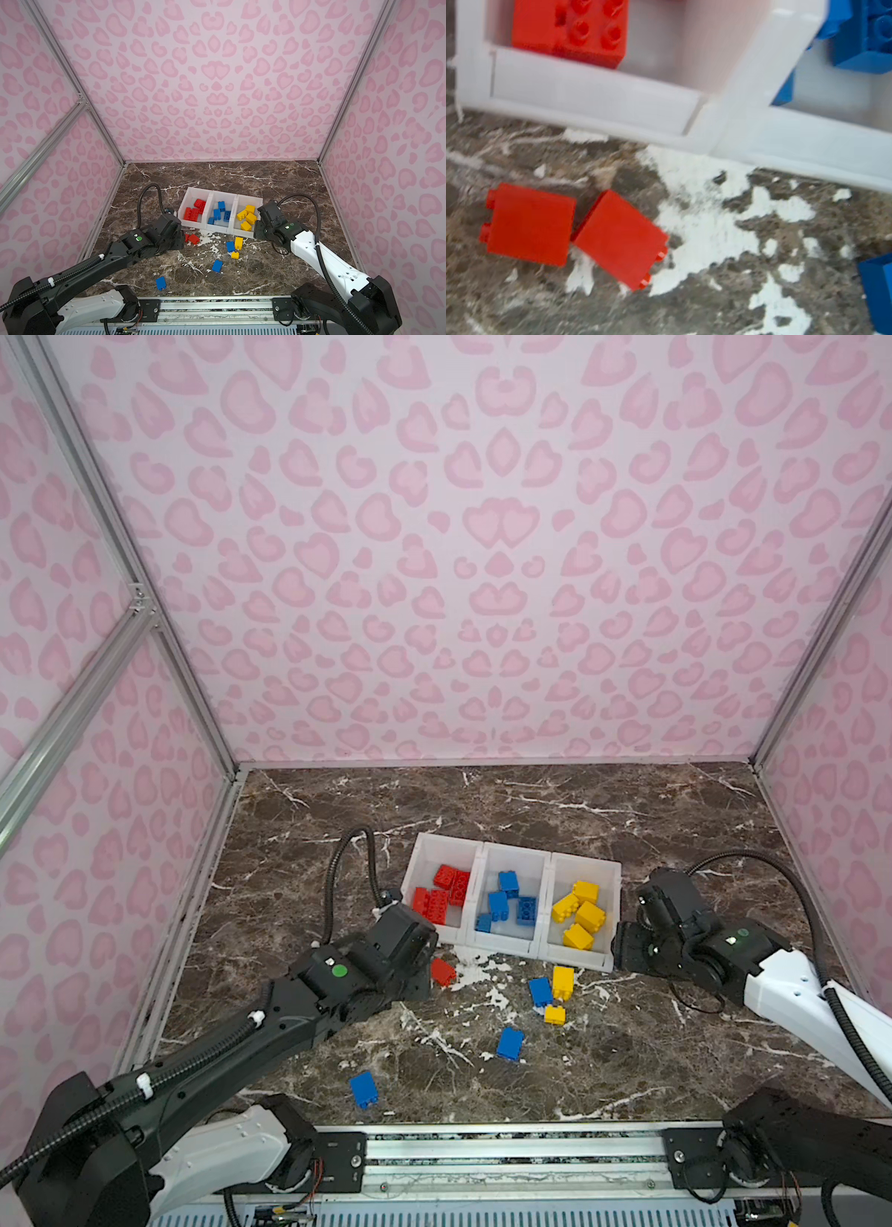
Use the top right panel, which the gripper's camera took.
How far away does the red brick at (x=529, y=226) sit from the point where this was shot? 6.6 in
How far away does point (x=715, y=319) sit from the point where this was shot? 8.6 in
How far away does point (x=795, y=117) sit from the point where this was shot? 7.6 in
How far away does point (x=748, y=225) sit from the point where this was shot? 9.2 in
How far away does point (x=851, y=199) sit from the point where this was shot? 10.3 in
